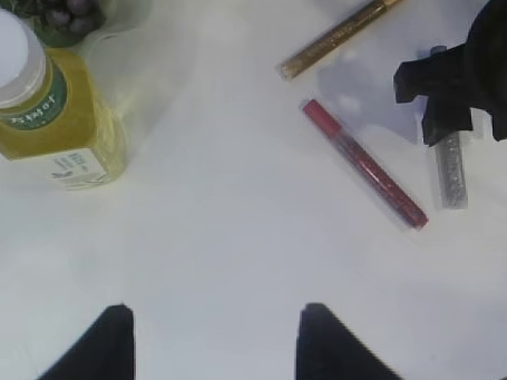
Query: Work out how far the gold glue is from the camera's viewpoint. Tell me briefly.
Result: Approximately 439 millimeters.
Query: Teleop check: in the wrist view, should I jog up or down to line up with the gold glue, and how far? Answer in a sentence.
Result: Moving 42 millimeters up aligns it.
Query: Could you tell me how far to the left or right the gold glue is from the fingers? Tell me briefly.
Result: Looks like 107 millimeters to the right.
